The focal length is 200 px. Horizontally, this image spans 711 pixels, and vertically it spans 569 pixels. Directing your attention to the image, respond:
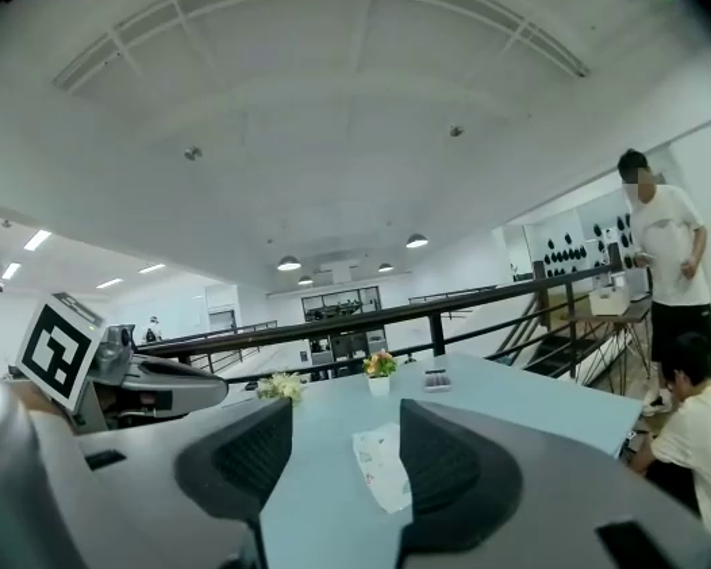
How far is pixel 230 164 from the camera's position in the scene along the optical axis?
2.44 meters

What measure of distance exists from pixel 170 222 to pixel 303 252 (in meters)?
3.88

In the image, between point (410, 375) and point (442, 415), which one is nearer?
point (442, 415)

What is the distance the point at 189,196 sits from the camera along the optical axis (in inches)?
98.45

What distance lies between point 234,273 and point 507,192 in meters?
5.89

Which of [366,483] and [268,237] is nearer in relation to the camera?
[366,483]

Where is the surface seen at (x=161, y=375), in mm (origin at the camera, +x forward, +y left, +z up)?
(131, 179, -81)

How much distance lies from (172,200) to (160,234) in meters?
0.52

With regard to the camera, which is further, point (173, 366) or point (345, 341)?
point (345, 341)

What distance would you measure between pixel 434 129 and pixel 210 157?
325.8cm

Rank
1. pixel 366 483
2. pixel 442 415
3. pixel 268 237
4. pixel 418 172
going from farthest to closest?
pixel 268 237 > pixel 418 172 > pixel 366 483 > pixel 442 415

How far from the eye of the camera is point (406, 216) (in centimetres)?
527.2

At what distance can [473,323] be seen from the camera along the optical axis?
2.79 meters

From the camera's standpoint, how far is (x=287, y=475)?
0.28 meters

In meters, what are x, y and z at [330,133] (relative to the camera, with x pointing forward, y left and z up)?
(2.515, 0.325, 2.122)

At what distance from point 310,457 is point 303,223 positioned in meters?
4.85

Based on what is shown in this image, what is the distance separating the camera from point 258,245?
16.253 ft

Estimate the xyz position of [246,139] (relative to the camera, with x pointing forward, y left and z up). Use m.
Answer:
(2.181, 1.381, 1.917)

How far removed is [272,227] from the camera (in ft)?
14.72

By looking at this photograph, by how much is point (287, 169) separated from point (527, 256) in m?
5.20

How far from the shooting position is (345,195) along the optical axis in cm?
402.3

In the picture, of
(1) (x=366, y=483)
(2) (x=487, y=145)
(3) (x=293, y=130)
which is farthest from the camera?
(2) (x=487, y=145)

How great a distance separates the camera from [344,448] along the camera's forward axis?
361mm
